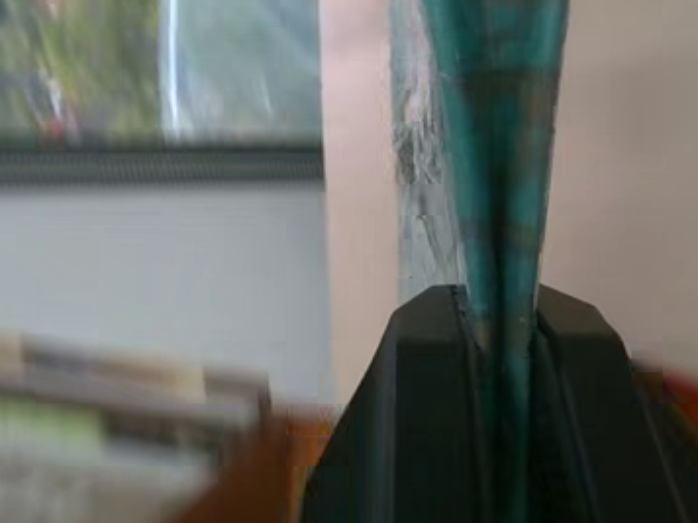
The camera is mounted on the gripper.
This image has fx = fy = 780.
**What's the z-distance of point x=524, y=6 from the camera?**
0.069 metres, roughly.

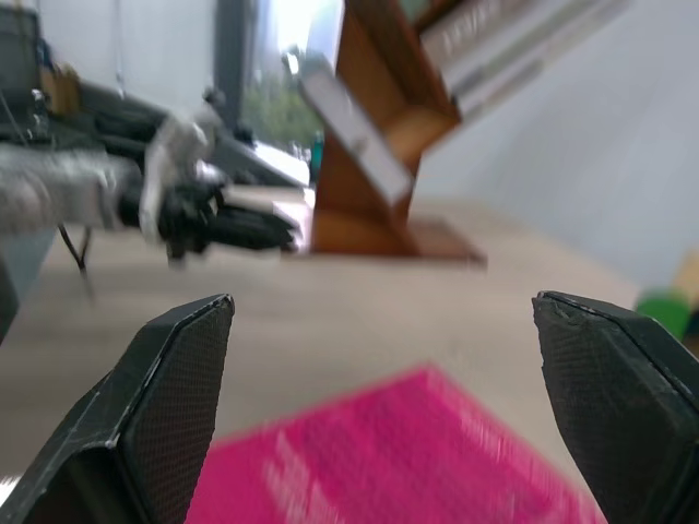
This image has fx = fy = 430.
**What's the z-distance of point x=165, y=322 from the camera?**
0.075 metres, roughly.

